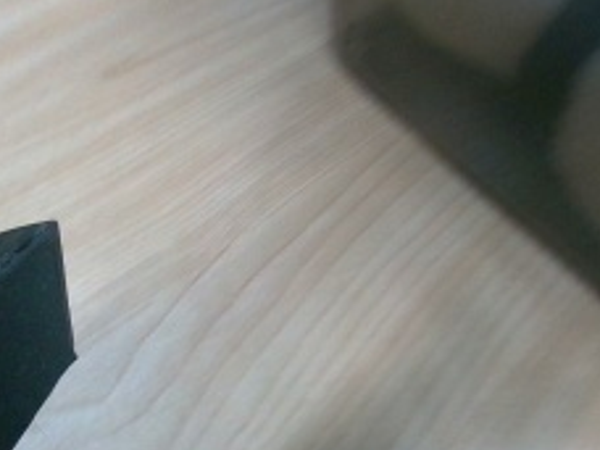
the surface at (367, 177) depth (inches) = 8.0
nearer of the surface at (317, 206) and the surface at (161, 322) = surface at (161, 322)
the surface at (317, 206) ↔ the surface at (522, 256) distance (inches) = 2.7
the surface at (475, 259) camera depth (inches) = 7.4
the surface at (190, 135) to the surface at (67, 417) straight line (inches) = 4.1
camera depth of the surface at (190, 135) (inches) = 8.2
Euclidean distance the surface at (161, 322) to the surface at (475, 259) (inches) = 4.0
